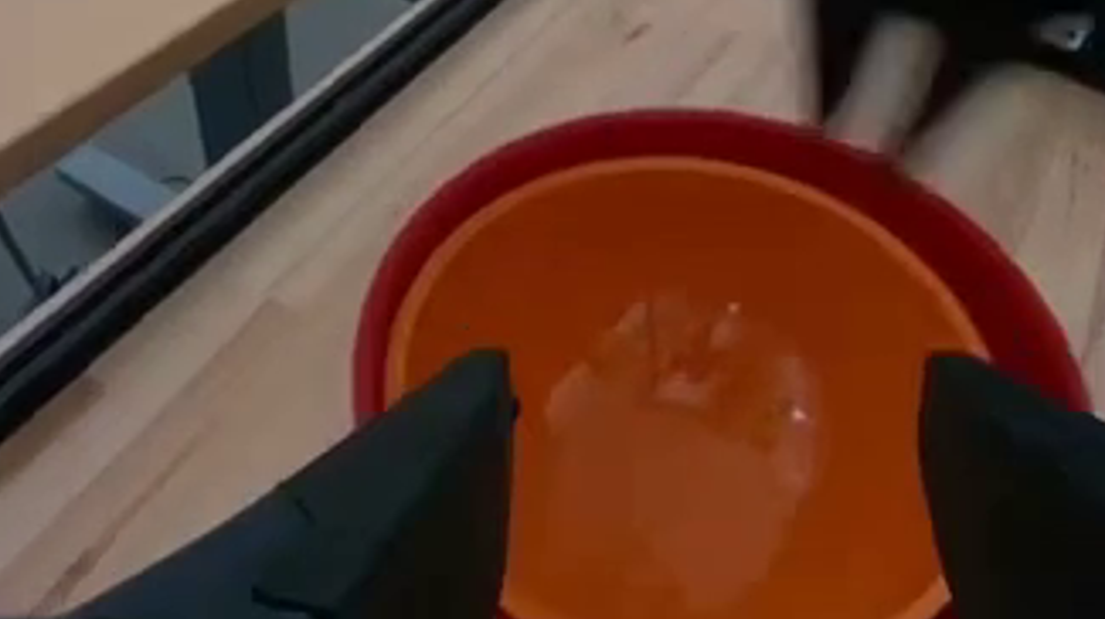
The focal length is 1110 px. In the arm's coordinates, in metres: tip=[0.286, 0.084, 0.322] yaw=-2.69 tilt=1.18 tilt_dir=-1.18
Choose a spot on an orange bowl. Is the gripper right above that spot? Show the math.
Orange bowl: pixel (702, 413)
Spot straight below the gripper: below the image
Gap right in the image ≈ 0.056 m
Gap up in the image ≈ 0.221 m
Image right, in the arm's axes = (cos(yaw), sin(yaw)) = (cos(-2.69), sin(-2.69)) = (-0.900, -0.436)
Image up, in the arm's axes = (-sin(yaw), cos(yaw)) = (0.436, -0.900)
Move = gap right × image right + gap up × image up = 0.056 × (-0.900, -0.436) + 0.221 × (0.436, -0.900) = (0.046, -0.223) m
New position = tip + move = (0.286, 0.084) + (0.046, -0.223) = (0.332, -0.139) m
Distance to move = √(0.046² + (-0.223)²) = 0.228 m
Lined up (within 0.02 m)? 0.228 ≥ 0.02, so no
